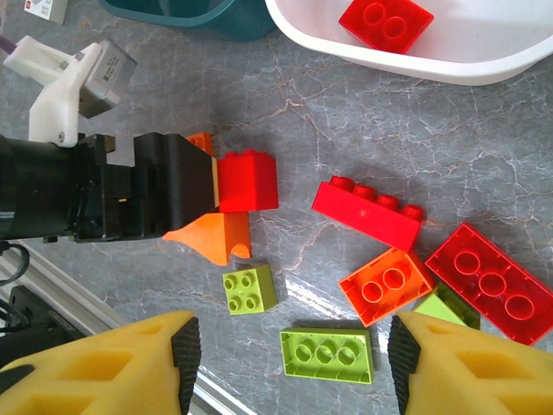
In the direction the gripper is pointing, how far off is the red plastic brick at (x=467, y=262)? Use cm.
8.9 cm

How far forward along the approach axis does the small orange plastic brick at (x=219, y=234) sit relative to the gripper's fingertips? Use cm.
15.0 cm

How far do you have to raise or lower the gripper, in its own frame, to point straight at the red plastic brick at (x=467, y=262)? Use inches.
down by 1.8 in

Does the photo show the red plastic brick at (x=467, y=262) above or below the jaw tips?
above

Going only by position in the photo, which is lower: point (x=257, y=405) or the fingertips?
point (x=257, y=405)

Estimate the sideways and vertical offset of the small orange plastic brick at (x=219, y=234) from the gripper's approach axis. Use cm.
left by 5.3 cm / down by 6.7 cm

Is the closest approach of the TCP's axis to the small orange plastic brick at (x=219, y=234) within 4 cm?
no

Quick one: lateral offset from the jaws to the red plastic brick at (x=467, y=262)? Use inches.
right by 3.8 in

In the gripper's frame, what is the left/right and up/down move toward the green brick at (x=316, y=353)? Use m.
right by 0.016 m / down by 0.133 m

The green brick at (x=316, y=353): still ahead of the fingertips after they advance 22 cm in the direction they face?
no

